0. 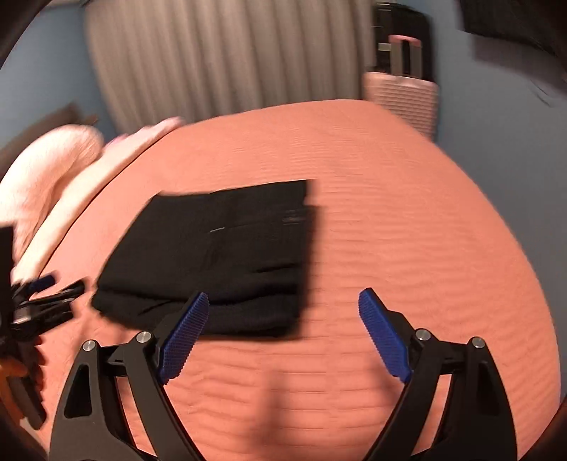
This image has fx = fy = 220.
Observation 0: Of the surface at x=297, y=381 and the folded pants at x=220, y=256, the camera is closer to the surface at x=297, y=381.
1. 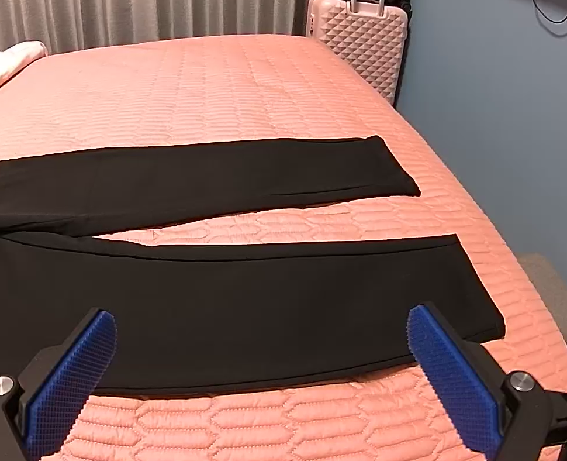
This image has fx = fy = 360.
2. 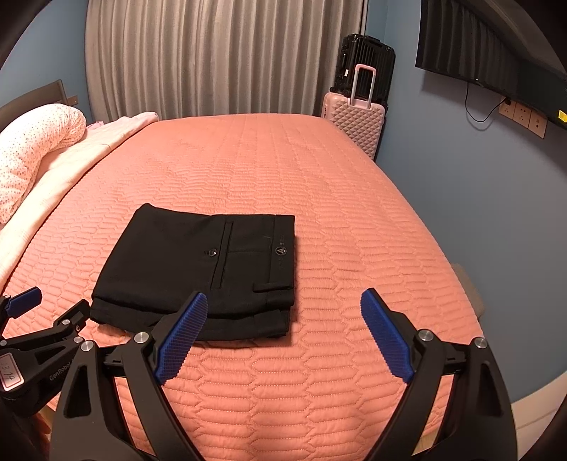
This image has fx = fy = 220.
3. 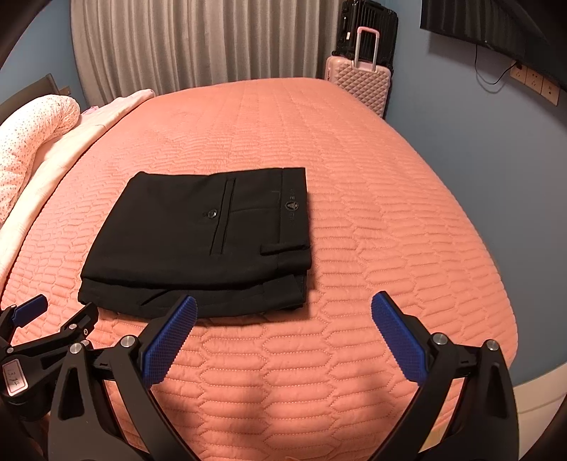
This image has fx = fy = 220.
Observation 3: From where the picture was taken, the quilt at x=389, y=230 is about 311mm away.
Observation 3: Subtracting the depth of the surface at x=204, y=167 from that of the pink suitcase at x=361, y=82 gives 710mm.
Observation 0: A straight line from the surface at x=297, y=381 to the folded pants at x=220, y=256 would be 177mm long.
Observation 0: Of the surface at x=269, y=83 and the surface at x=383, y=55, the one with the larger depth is the surface at x=269, y=83.
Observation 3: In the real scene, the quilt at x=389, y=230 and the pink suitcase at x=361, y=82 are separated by 1324mm, point to point.
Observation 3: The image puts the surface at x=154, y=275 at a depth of 216mm.
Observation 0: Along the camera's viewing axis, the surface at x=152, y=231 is 324mm out.
